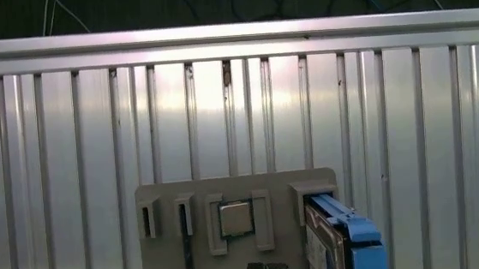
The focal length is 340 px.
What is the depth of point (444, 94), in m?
0.356
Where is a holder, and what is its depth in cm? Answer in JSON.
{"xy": [169, 259], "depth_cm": 35.0}
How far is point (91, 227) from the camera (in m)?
0.357
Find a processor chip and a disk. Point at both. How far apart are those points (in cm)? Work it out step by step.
Processor chip: at (234, 218), depth: about 33.9 cm
Disk: at (324, 255), depth: about 24.9 cm
Offset in the image plane: about 6.9 cm
Depth offset = 33.9 - 24.9 = 9.0 cm
Total distance = sqrt(offset in the image plane^2 + depth offset^2) = sqrt(6.9^2 + 9.0^2) = 11.3 cm
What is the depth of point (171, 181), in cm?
35.5
